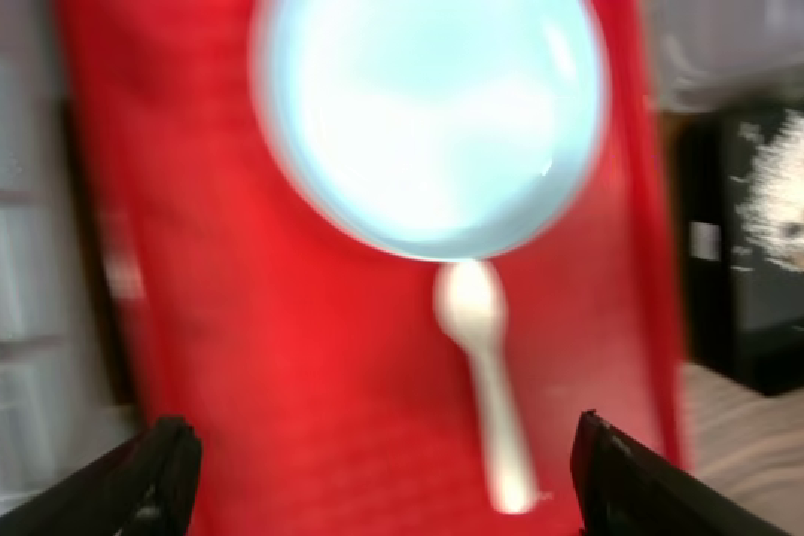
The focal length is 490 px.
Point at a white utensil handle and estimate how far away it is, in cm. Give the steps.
Location: (509, 469)
Edges: (481, 436), (521, 428)
Apparent size = sqrt((521 - 481)^2 + (436 - 428)^2) = 41 px
Actual size: about 2.4 cm
Distance from the camera = focal length * actual size / apparent size = 490 * 2.4 / 41 = 28.7 cm
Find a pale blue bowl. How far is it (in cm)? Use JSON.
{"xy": [431, 97], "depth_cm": 26.1}
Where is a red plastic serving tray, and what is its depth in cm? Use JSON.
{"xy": [294, 350], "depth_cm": 25.4}
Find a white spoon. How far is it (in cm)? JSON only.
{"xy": [469, 298], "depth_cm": 26.8}
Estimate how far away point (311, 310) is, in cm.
25.5
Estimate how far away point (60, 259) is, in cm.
18.8
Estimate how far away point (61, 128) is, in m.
0.20
